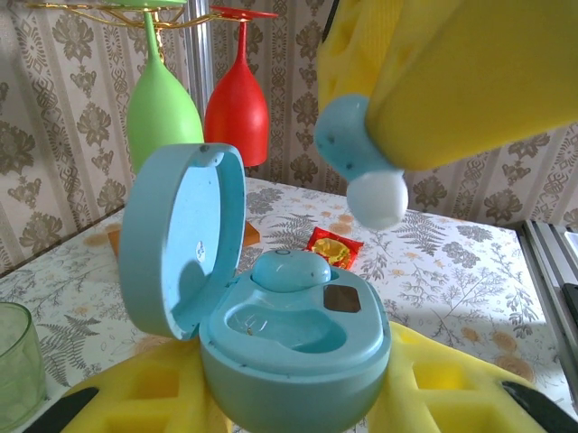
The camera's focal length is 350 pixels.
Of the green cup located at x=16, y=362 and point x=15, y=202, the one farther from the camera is point x=15, y=202.
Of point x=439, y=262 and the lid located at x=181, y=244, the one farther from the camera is point x=439, y=262.
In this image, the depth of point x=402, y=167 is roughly 6.7 centimetres.
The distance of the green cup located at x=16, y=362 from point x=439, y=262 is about 53.7 centimetres.
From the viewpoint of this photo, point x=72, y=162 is 56.5 centimetres away.
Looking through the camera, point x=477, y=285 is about 51.1 centimetres away.
